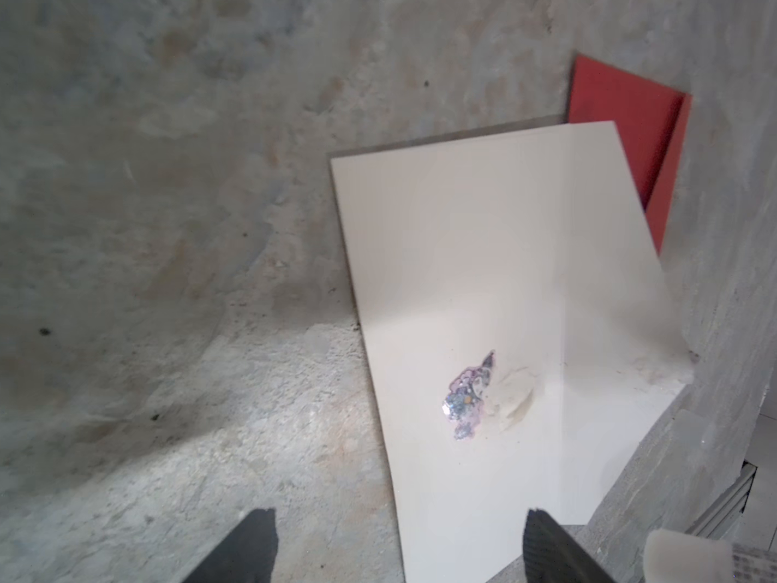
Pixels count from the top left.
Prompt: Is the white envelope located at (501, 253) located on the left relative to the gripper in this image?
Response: no

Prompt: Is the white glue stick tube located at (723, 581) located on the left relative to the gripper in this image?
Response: no

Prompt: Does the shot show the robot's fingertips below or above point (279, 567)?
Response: above

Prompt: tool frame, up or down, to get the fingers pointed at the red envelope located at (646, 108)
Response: up

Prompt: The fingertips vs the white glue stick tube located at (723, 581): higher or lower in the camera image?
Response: higher

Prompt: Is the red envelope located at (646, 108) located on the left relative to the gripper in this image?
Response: no

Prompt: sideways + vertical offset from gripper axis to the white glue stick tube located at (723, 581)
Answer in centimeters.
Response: right 10.7 centimeters; down 3.8 centimeters

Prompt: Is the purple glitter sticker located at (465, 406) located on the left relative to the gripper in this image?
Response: no

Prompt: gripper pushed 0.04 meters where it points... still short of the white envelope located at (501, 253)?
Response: yes

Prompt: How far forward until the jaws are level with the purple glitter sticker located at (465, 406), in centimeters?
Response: 7.3 centimeters

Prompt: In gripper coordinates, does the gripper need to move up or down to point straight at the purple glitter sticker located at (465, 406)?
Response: down

